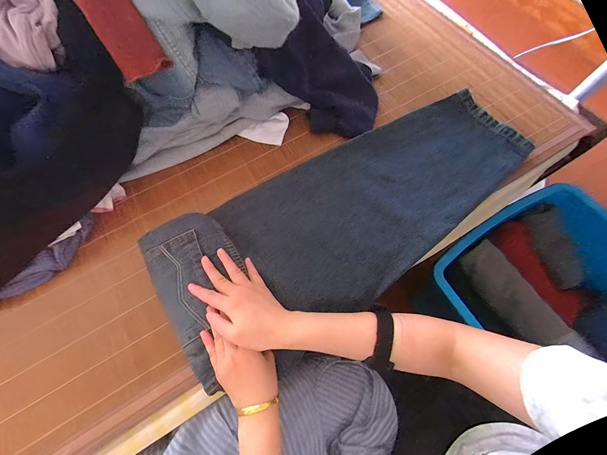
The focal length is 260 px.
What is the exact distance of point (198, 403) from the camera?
37.5 centimetres

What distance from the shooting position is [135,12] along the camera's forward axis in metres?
0.359

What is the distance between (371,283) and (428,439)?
0.236m

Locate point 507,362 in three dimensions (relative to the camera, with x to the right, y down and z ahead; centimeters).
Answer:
(21.5, 14.3, 27.3)

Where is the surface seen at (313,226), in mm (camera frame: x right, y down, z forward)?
(18, -2, 451)

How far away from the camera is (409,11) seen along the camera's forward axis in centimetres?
64.9

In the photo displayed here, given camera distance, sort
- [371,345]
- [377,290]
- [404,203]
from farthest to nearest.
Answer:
[404,203] > [377,290] > [371,345]

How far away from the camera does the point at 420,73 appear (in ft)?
1.885

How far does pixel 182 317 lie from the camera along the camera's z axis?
373 mm

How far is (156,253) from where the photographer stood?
39.3 centimetres

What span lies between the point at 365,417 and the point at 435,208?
0.356 metres

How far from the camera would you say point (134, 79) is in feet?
1.295

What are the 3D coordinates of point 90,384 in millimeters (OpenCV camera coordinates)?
(-308, 227, 374)

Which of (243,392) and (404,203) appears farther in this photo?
(404,203)

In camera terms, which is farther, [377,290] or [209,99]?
[209,99]

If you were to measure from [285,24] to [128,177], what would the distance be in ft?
1.274

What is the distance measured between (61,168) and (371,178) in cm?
53.8

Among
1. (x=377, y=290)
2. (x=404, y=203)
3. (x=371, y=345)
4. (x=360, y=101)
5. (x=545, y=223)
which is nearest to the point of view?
(x=371, y=345)

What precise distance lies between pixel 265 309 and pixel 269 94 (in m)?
0.412

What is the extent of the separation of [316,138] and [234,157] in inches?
6.83

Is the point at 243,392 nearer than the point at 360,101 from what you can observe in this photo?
Yes

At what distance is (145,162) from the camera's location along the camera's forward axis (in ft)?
1.644

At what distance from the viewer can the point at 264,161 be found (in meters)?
0.515
